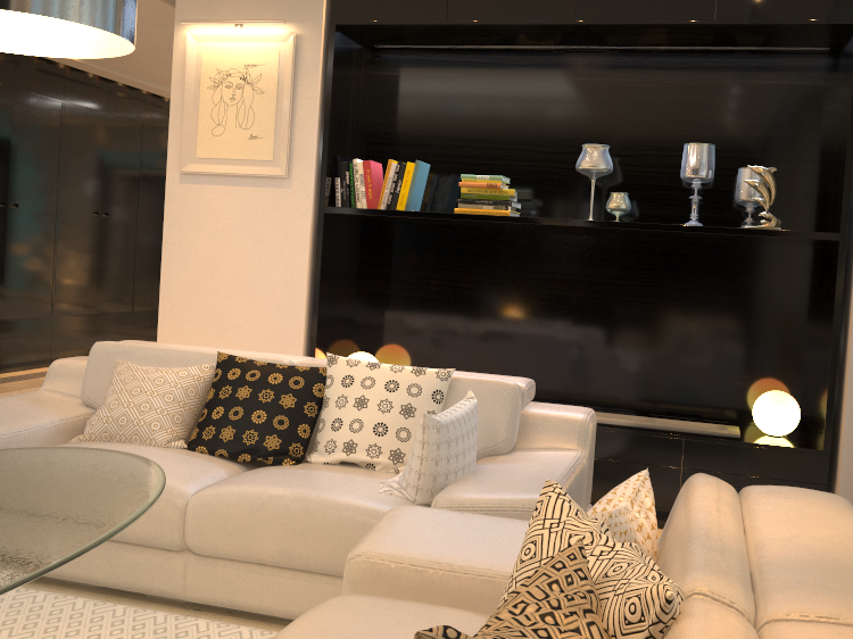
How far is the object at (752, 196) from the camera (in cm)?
486.7
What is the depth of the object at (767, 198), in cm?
461.8
